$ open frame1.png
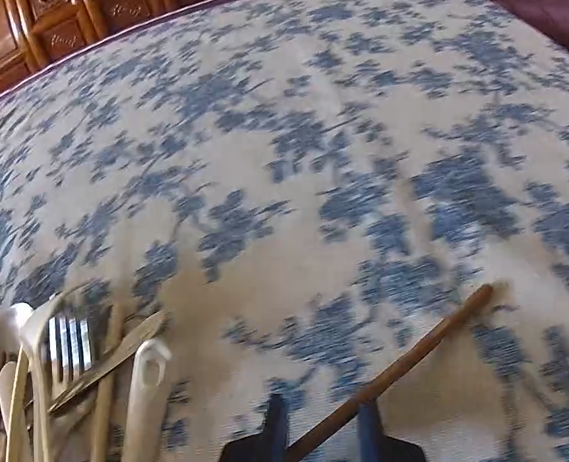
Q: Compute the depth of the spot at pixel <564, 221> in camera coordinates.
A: Somewhere near 6.3 inches.
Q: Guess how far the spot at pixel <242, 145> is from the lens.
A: The spot at pixel <242, 145> sits about 9.4 inches away.
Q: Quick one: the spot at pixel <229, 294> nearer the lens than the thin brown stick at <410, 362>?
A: No.
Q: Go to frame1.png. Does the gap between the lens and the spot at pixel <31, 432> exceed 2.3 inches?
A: Yes.
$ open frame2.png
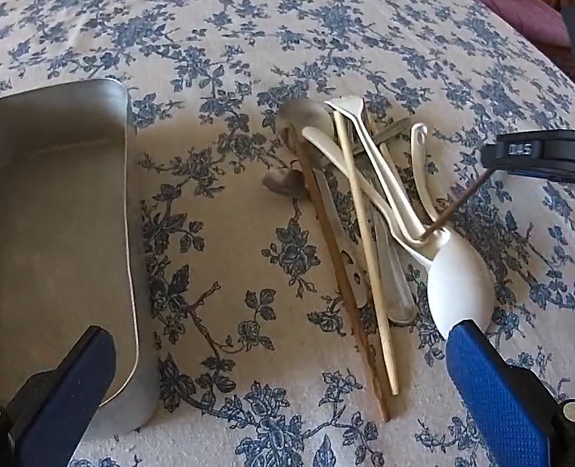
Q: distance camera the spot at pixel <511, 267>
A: I'd say 9.6 inches.
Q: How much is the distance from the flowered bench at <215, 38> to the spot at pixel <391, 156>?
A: ~8.7 inches
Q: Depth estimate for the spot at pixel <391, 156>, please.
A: It's about 11.5 inches away.
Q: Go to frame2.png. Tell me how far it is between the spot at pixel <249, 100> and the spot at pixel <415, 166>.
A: approx 5.5 inches
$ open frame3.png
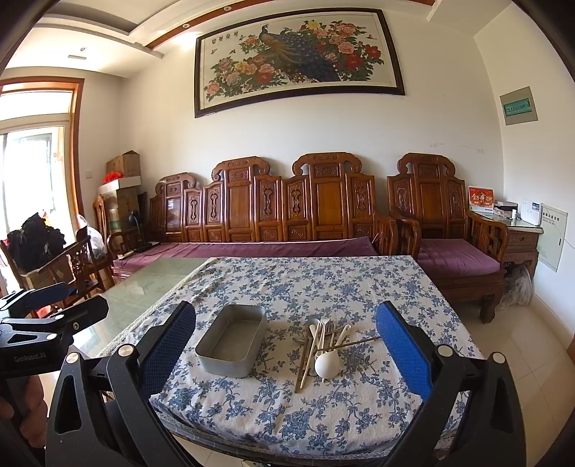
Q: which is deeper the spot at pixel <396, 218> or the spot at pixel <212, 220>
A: The spot at pixel <212, 220> is deeper.
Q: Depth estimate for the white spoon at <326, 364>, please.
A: About 15.2 inches from the camera.
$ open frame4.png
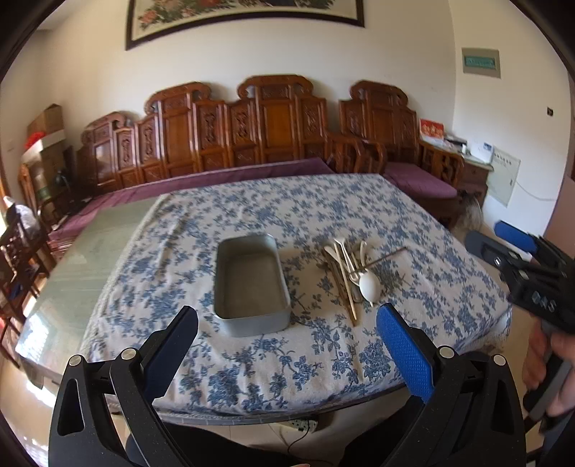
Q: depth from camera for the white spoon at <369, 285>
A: The white spoon at <369, 285> sits about 14.7 inches away.
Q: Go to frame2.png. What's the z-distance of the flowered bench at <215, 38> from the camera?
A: Approximately 14.8 inches.
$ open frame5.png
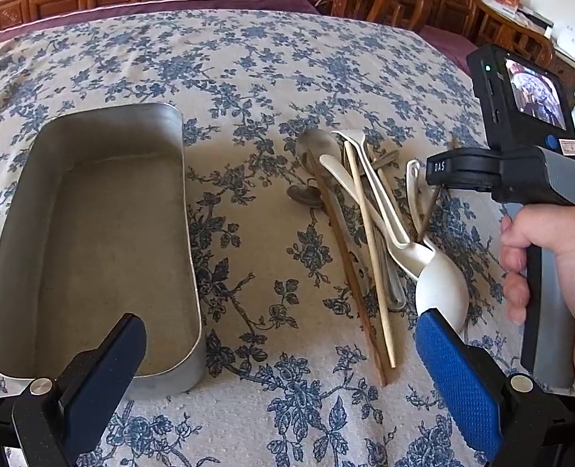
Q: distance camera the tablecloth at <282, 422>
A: It's about 6.5 inches away.
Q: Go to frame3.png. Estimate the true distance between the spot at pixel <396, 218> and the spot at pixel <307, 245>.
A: They're about 24.3 inches apart.
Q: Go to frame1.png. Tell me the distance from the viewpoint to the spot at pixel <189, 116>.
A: 11.0 inches.
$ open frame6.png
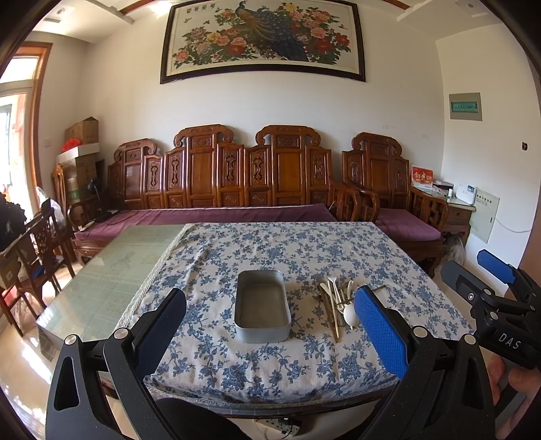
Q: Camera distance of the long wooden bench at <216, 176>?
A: About 62.2 inches.
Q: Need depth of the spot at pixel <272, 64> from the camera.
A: It's about 51.2 inches away.
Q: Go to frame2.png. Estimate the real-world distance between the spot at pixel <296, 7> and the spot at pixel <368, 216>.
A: ~12.6 inches
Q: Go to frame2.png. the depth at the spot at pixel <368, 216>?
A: 10.1 inches, roughly.
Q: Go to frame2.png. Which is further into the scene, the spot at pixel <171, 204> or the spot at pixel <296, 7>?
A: The spot at pixel <296, 7> is the farther one.
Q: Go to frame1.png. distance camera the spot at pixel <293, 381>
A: 5.3 inches, roughly.
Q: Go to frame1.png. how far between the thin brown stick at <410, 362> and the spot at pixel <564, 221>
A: approx 4.2 inches
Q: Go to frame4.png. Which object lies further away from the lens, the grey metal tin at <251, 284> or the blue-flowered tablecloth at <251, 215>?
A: The blue-flowered tablecloth, it's more distant.
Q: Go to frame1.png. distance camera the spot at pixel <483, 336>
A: Somewhere near 5.2 inches.
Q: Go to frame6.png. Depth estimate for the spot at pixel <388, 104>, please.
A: It's roughly 55.4 inches from the lens.
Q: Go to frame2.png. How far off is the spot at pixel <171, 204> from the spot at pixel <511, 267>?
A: About 8.8 inches, straight-line.
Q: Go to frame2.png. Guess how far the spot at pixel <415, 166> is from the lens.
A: Its depth is about 11.0 inches.
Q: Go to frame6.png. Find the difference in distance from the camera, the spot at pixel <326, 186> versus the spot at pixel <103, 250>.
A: The spot at pixel <326, 186> is farther by 34.2 inches.
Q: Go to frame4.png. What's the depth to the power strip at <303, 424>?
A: Looks like 21.6 inches.
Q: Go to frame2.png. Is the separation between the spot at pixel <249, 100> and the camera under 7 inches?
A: No.
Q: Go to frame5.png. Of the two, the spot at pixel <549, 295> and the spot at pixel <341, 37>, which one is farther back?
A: The spot at pixel <341, 37> sits farther back.
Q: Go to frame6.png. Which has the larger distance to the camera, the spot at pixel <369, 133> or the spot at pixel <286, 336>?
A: Farther: the spot at pixel <369, 133>
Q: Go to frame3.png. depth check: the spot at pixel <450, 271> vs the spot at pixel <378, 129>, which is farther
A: The spot at pixel <378, 129> is further away.
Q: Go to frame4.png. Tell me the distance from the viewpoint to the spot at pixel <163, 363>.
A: Somewhere near 2.8 inches.
